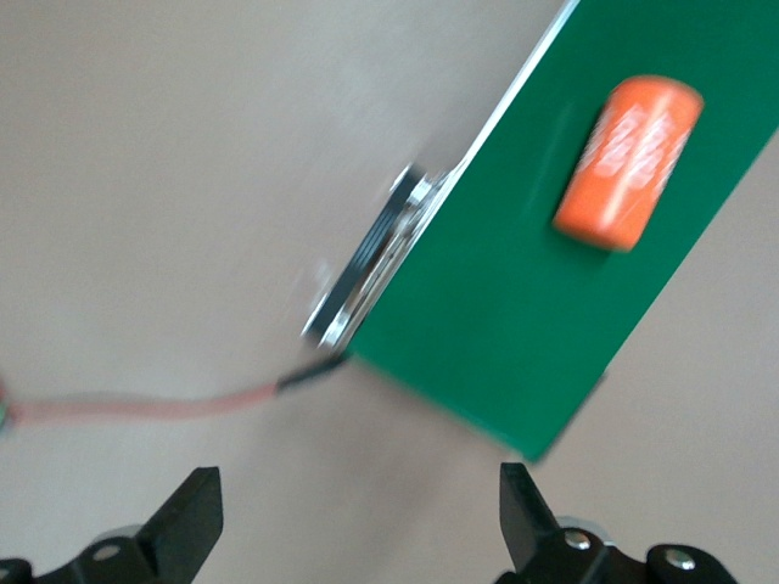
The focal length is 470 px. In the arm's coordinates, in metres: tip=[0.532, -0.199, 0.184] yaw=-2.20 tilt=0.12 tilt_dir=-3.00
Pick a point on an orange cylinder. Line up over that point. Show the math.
Orange cylinder: pixel (650, 114)
Spot straight below the gripper: (359, 362)
Gap right in the picture ≈ 0.163 m
Gap up in the picture ≈ 0.140 m
Picture right, in the arm's axes = (cos(yaw), sin(yaw)) = (cos(-2.20), sin(-2.20)) = (-0.589, -0.808)
Picture up, in the arm's axes = (-sin(yaw), cos(yaw)) = (0.808, -0.589)
Move = gap right · picture right + gap up · picture up = 0.163 · (-0.589, -0.808) + 0.140 · (0.808, -0.589) = (0.017, -0.214) m
Target = tip + move = (0.532, -0.199) + (0.017, -0.214) = (0.549, -0.413) m
Length of the move = √(0.017² + (-0.214)²) = 0.215 m
Lined up already (within 0.02 m)? 0.215 ≥ 0.02, so no
